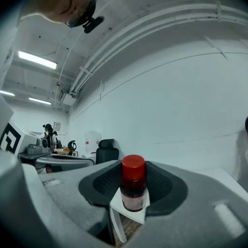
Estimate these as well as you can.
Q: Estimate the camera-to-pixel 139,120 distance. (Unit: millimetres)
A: 951 mm
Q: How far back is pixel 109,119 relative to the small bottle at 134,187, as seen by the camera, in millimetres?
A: 1280 mm
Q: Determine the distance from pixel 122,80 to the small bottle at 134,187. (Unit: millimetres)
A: 1579 mm
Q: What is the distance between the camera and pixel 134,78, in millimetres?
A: 1135 mm
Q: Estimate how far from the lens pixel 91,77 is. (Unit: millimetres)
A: 2670 mm
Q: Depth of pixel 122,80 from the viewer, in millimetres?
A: 1338 mm
